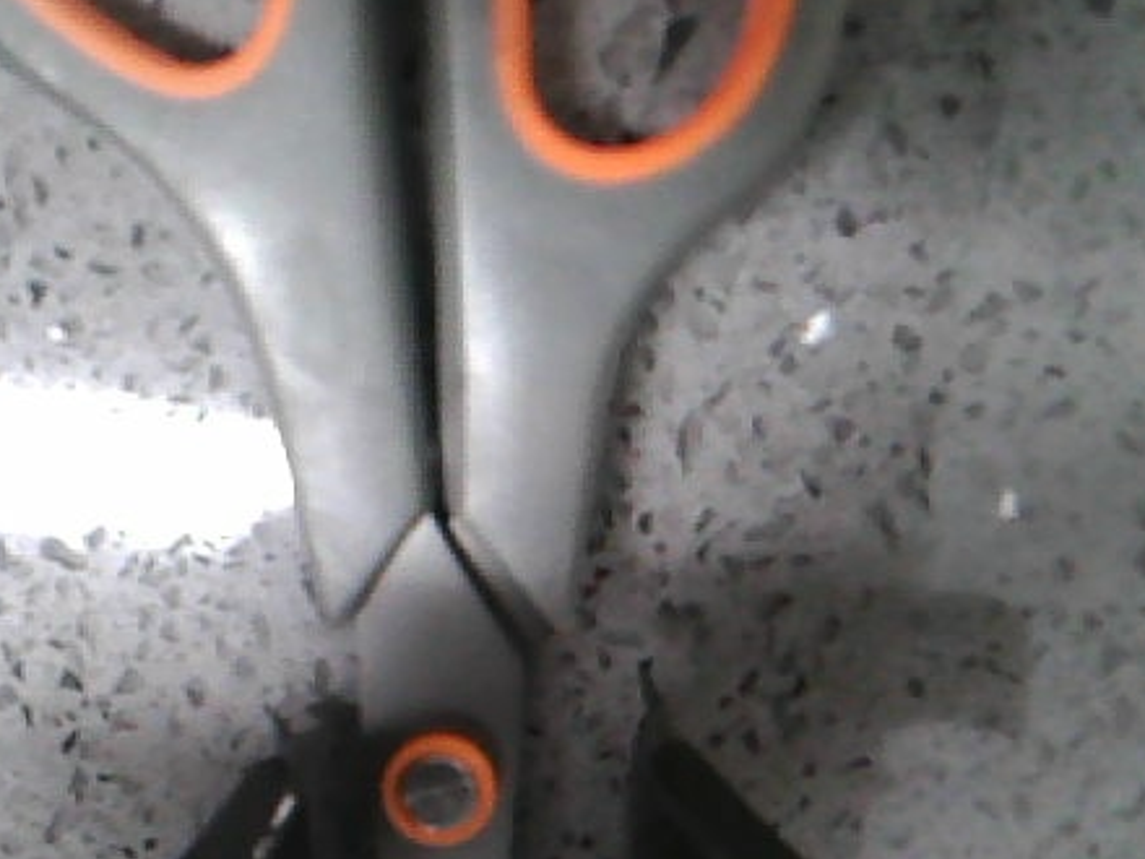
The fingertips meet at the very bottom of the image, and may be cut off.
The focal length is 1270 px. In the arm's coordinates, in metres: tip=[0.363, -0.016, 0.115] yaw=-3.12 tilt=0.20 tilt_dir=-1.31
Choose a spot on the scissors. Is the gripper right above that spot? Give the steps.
Scissors: at (446, 295)
Where the gripper would land: (488, 849)
Error right in the image ~ -0.002 m
Error up in the image ~ 0.050 m
Image right, in the arm's axes = (cos(yaw), sin(yaw)) = (cos(-3.12), sin(-3.12)) = (-1.000, -0.022)
Image up, in the arm's axes = (-sin(yaw), cos(yaw)) = (0.022, -1.000)
Move = error right * image right + error up * image up = -0.002 * (-1.000, -0.022) + 0.050 * (0.022, -1.000) = (0.003, -0.050) m
New position = tip + move = (0.363, -0.016) + (0.003, -0.050) = (0.366, -0.066) m
Distance to move = sqrt(0.003**2 + (-0.050)**2) = 0.050 m
Lined up (within 0.02 m)? 0.050 >= 0.02, so no
